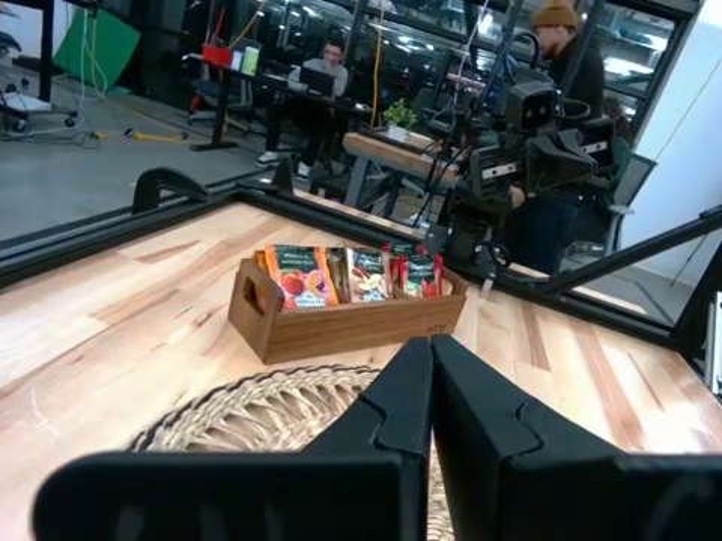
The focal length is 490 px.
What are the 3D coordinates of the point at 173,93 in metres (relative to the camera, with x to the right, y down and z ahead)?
(-1.695, -1.607, 4.528)

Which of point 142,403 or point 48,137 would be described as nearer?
point 142,403

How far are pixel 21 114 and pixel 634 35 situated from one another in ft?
14.996

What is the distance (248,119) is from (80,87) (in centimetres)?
139.7

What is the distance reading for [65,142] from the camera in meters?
3.650

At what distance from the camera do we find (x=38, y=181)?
2.855 meters

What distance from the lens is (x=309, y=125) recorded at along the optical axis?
4.137 metres

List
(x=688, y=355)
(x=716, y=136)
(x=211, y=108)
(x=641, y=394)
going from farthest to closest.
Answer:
(x=211, y=108), (x=716, y=136), (x=688, y=355), (x=641, y=394)

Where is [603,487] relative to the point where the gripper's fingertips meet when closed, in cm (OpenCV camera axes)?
(0.2, -0.3, -7.2)

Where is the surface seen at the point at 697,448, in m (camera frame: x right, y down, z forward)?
(0.335, 0.178, 0.462)

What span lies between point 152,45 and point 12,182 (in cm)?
233.3

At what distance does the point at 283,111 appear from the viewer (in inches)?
167.19

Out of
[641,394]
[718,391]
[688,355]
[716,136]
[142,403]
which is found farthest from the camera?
[716,136]

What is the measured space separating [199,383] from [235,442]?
7.0 cm

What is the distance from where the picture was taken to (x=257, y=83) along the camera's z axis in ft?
13.218

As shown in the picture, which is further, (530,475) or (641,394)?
(641,394)

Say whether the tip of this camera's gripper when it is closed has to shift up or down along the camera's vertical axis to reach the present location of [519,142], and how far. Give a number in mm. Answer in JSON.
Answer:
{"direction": "up", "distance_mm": 170}

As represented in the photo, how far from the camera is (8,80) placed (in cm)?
376.0

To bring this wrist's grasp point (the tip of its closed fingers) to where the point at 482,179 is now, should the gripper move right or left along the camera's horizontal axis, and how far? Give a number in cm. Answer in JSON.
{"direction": "right", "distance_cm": 12.4}

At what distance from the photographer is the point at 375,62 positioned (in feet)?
12.829

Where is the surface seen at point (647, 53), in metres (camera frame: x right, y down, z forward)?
(2.261, -1.716, 3.708)

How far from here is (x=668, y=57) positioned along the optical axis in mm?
3618

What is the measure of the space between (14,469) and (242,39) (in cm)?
450.2

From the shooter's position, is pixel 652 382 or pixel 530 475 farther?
pixel 652 382

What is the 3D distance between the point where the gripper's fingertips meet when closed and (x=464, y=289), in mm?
445

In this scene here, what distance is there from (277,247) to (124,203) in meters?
2.783

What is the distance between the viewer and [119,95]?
15.329 ft
